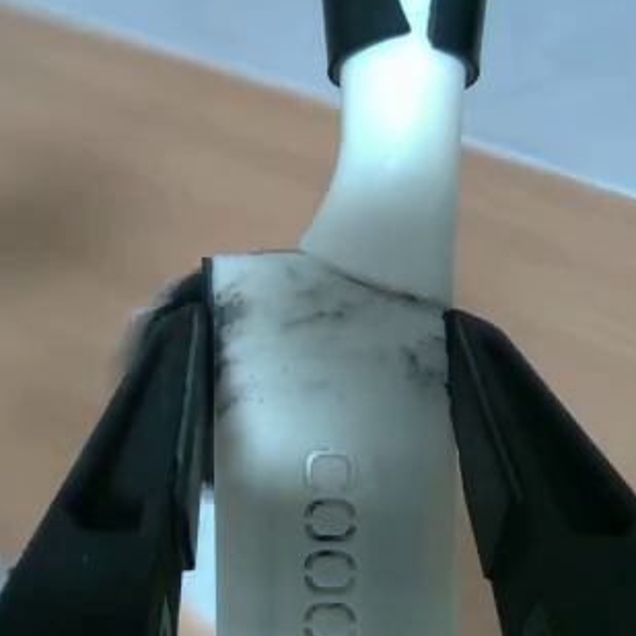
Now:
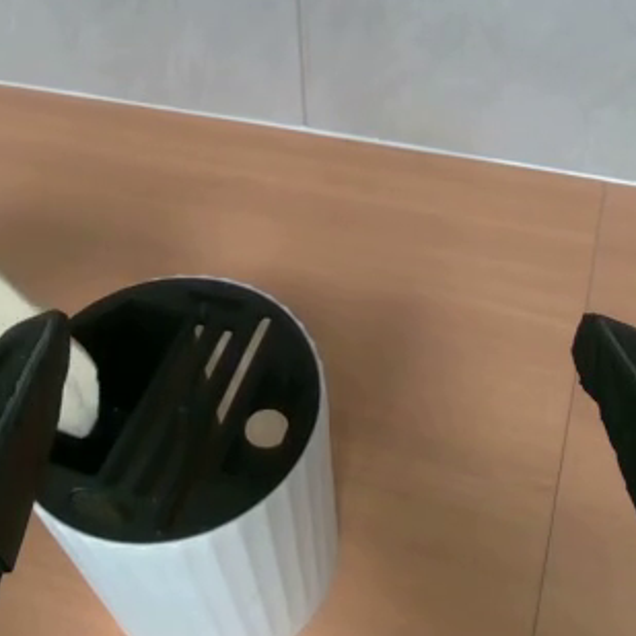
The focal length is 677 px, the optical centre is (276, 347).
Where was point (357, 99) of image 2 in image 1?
[478, 103]
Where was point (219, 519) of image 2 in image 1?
hidden
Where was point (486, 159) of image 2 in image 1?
[600, 184]
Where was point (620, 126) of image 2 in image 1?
out of view
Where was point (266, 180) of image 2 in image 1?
hidden
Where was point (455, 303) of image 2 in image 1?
[548, 324]
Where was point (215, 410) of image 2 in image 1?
hidden
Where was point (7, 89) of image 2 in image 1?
[128, 40]
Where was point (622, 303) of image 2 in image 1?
out of view
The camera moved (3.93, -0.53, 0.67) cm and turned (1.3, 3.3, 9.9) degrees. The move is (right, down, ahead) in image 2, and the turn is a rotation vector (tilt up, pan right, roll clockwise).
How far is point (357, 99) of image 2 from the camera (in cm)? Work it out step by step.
Match in image 1: (478, 103)
Lens distortion: small
Without the rotation = (478, 103) rotated by (-1.3, -3.3, -9.9) degrees = (393, 96)
Disparity in x = 393 - 357 = 36 px
Pixels from centre = 393 - 276 = 117 px
Depth = (focal length × move right - pixels from centre × move ahead) / disparity = (677 × 3.93 - 117 × 0.67) / 36 = (2660.61 - 78.39) / 36 = 2582.22 / 36 = 71.7 cm
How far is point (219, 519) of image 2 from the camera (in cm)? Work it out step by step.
Match in image 1: hidden, so can't triangulate
Estimated depth ≈ 27.9 cm
